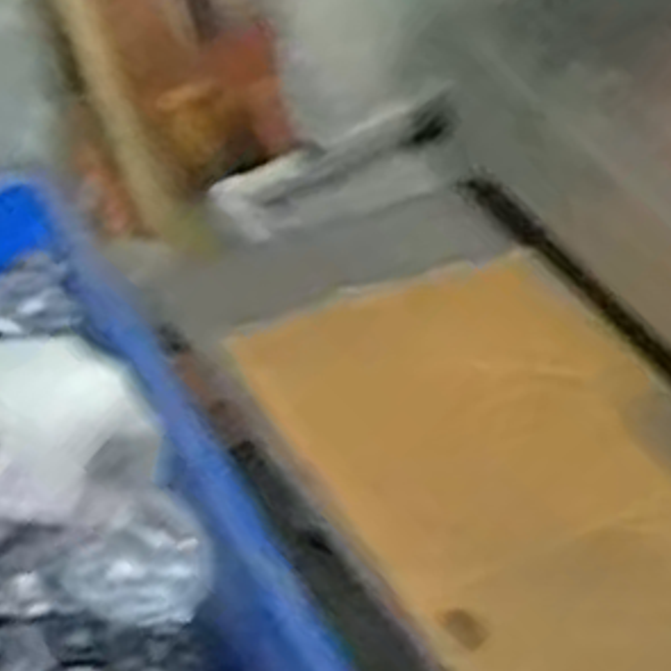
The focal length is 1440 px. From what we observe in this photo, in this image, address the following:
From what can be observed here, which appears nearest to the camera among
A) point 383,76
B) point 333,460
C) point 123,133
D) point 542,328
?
point 333,460

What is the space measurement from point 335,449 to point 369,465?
0.016 m

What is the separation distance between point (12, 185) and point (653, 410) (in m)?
0.384

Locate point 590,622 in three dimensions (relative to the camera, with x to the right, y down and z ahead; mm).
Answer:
(102, 115, 579)

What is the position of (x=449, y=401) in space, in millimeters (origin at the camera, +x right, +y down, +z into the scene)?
(51, 30, 654)

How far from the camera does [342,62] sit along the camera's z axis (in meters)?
0.787

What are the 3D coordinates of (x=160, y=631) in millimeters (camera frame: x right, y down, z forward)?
(-103, 175, 837)

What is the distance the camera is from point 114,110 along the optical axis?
5.140 ft

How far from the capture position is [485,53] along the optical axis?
0.721 m

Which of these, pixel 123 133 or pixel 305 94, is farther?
pixel 123 133

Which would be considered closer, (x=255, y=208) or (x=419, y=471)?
(x=419, y=471)

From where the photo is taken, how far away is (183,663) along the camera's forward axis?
81.8cm

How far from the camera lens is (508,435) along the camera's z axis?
0.644m

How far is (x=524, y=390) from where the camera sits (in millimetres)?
665

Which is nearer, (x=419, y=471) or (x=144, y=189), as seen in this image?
(x=419, y=471)

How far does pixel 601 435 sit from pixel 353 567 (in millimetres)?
137

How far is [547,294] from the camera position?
27.91 inches

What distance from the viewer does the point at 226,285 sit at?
2.297ft

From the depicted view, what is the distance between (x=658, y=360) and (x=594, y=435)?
0.226 feet

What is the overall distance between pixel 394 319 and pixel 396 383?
0.038 m

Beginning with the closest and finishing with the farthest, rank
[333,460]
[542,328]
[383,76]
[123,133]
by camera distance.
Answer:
[333,460]
[542,328]
[383,76]
[123,133]

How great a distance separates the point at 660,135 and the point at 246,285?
207 mm

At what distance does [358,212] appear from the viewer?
2.518 feet
